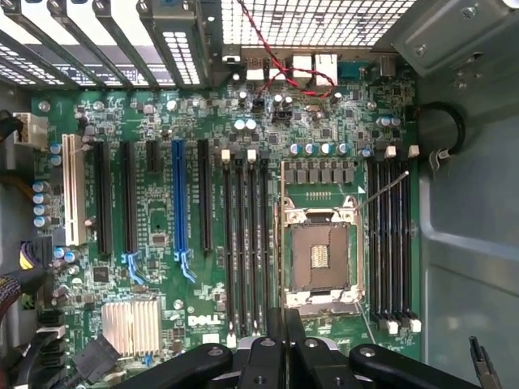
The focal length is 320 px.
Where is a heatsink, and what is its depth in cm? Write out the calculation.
Location: (130, 322)
Edge pixels: (103, 329), (160, 327)
Size in the image = √((160 − 103)² + (329 − 327)²) = 57 px
True size ≈ 4.6 cm
Depth = focal length × true size / size in the image = 320 × 4.6 / 57 = 25.8 cm
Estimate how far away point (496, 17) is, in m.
0.16
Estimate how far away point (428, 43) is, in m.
0.20
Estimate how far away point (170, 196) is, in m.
0.27
